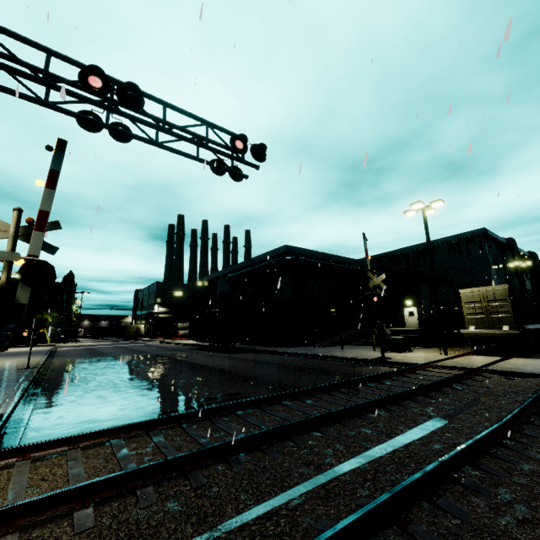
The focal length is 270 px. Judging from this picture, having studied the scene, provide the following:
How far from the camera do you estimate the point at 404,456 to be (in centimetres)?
451

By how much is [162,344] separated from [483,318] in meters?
41.1

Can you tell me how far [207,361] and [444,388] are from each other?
573 inches

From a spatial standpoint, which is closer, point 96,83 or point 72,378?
point 96,83

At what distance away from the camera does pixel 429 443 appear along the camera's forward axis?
16.4ft

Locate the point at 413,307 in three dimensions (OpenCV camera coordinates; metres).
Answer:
(17.03, 4.47, 32.16)

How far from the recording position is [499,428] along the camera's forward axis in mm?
5051

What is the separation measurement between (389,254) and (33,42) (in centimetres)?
5324

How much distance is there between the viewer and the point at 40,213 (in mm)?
7340

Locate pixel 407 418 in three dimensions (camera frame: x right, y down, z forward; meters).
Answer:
(3.21, 3.49, 6.32)

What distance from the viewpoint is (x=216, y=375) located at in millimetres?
13078

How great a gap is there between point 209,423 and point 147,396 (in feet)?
14.0

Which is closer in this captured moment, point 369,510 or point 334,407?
point 369,510

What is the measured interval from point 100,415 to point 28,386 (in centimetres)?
587

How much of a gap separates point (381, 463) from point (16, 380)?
1460cm

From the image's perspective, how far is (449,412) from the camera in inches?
271

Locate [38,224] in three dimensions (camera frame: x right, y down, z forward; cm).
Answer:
(-624, -124, 727)

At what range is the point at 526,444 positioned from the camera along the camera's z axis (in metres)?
4.73

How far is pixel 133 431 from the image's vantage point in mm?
5457

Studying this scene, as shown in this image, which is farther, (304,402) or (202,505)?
(304,402)

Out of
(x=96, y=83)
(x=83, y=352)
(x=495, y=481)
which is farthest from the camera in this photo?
(x=83, y=352)

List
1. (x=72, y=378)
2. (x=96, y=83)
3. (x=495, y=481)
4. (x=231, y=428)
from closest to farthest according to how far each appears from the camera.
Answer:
(x=495, y=481), (x=231, y=428), (x=96, y=83), (x=72, y=378)

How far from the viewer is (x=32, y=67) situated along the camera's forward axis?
696 cm
